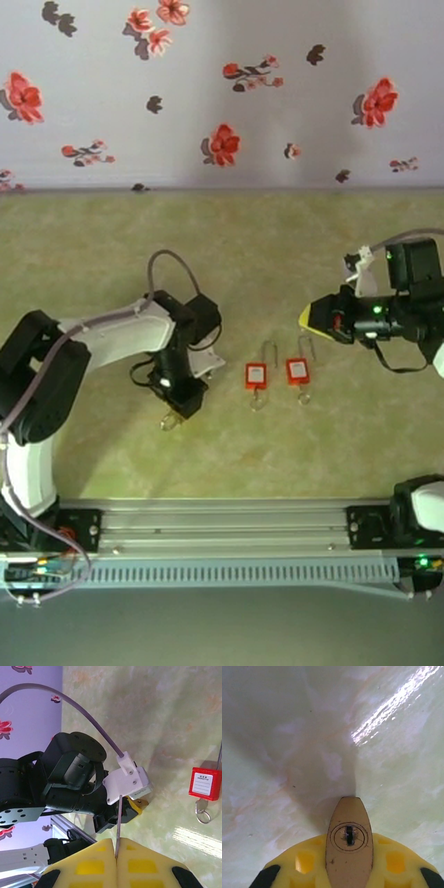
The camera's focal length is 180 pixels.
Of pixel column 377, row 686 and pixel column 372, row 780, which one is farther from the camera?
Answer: pixel column 372, row 780
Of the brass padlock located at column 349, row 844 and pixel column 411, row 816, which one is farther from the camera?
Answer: pixel column 411, row 816
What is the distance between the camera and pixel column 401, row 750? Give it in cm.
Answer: roughly 8.0 cm
